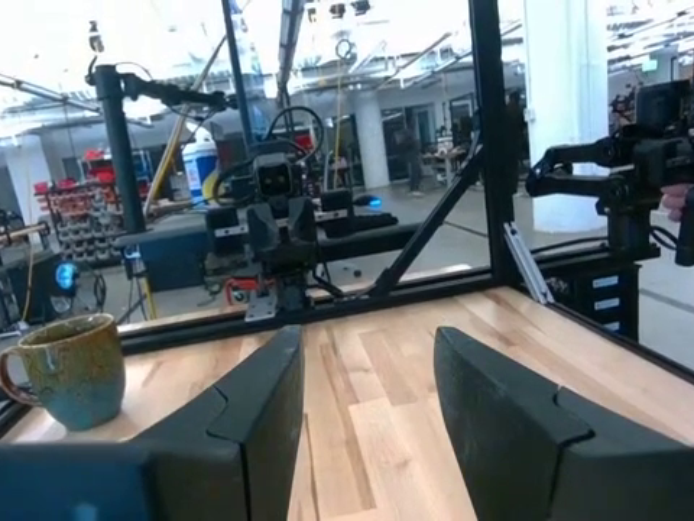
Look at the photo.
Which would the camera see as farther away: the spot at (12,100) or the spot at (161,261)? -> the spot at (12,100)
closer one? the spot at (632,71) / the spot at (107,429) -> the spot at (107,429)
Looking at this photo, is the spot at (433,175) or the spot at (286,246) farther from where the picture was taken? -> the spot at (433,175)
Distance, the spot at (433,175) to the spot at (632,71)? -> 2.0m
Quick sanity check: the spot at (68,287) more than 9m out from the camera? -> no
